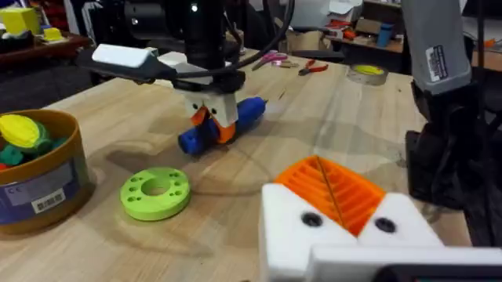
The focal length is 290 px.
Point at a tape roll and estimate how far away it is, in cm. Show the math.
Position in the image: (369, 74)
Endpoints: (348, 71), (386, 77)
Size in pixels = sqrt((386 - 348)^2 + (77 - 71)^2) = 38 px
Actual size ≈ 10.3 cm
Distance = focal length * actual size / size in pixels = 290 * 10.3 / 38 = 78.6 cm
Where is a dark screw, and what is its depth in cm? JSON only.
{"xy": [311, 218], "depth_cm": 11.6}
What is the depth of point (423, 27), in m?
0.336
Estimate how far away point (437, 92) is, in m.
0.367
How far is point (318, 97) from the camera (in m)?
0.700
